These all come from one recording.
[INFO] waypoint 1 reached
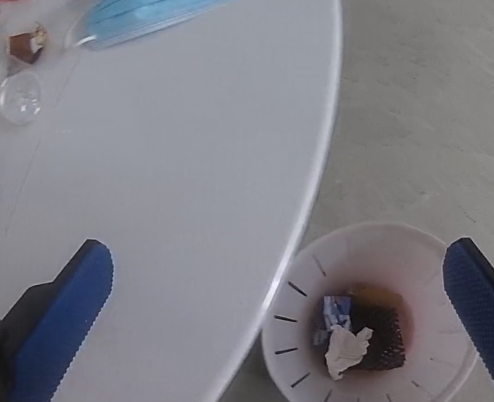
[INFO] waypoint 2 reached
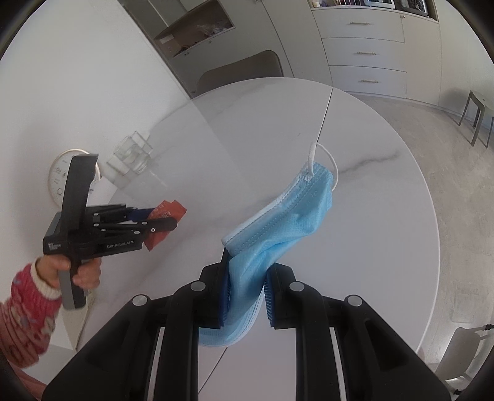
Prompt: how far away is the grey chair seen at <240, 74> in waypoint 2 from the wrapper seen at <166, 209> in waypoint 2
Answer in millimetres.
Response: 701 mm

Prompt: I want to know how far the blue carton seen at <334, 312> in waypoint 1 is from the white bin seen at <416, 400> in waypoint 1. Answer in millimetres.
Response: 224 mm

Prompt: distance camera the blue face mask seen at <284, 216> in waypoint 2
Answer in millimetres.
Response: 107 mm

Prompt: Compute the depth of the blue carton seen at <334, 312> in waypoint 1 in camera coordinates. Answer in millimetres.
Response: 622 mm

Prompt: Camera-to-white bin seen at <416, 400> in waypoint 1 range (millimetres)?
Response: 419 mm

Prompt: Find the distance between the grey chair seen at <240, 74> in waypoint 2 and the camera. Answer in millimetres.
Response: 675 mm

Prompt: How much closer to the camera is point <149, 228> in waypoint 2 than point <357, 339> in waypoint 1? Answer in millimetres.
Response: 375 mm

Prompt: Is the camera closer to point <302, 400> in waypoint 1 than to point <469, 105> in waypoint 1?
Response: yes

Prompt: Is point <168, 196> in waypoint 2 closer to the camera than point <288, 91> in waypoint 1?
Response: no

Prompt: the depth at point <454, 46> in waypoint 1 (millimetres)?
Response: 1099 mm

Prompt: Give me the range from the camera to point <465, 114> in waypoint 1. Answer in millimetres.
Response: 1022 mm

